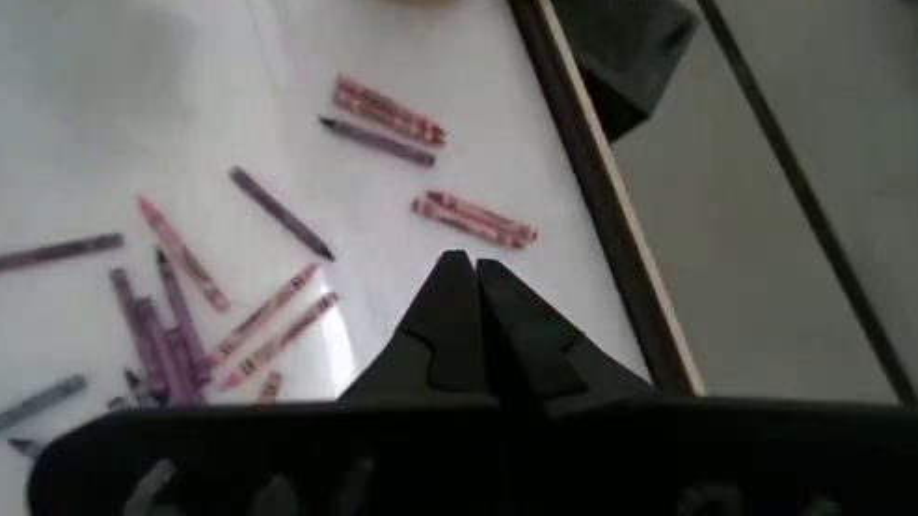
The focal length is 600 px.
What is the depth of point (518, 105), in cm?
53.0
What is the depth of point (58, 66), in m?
0.427
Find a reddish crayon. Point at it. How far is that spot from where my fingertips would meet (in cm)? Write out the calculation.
Where the fingertips would meet: at (473, 284), depth ≈ 10.9 cm
Reddish crayon: at (172, 243), depth ≈ 40.8 cm
Forward = object depth - fingertip depth = 40.8 - 10.9 = 29.9 cm
Right of the fingertips ≈ -17.7 cm
Down from the fingertips ≈ 2.3 cm
Distance = √(forward² + right² + down²) = √(29.9² + (-17.7)² + 2.3²) = 34.8 cm
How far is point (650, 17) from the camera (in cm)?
93.4
